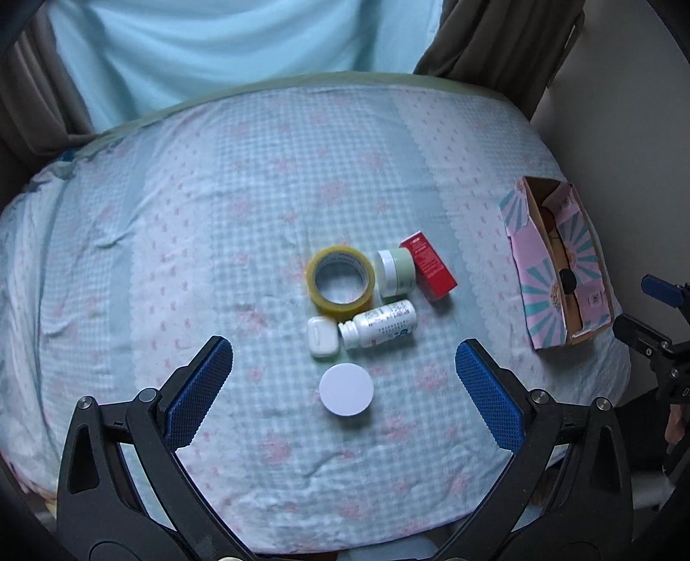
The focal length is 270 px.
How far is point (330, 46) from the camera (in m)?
0.676
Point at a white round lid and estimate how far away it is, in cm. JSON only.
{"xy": [346, 389], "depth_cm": 30.1}
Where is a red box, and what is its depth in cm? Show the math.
Position in the image: (428, 266)
Opposite edges: (407, 238), (445, 295)
Apparent span = sqrt((445 - 407)^2 + (295 - 238)^2) = 69 px
Actual span ≈ 10.4 cm
Distance from the camera = focal length * actual span / apparent span = 270 * 10.4 / 69 = 40.7 cm
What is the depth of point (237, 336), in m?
0.361
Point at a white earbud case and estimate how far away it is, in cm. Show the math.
Position in the image: (322, 338)
Opposite edges: (321, 316), (325, 358)
Apparent span = sqrt((325 - 321)^2 + (358 - 316)^2) = 42 px
Actual span ≈ 5.9 cm
Distance from the camera = focal length * actual span / apparent span = 270 * 5.9 / 42 = 37.9 cm
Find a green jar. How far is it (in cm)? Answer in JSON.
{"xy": [395, 273], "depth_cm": 35.3}
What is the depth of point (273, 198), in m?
0.441
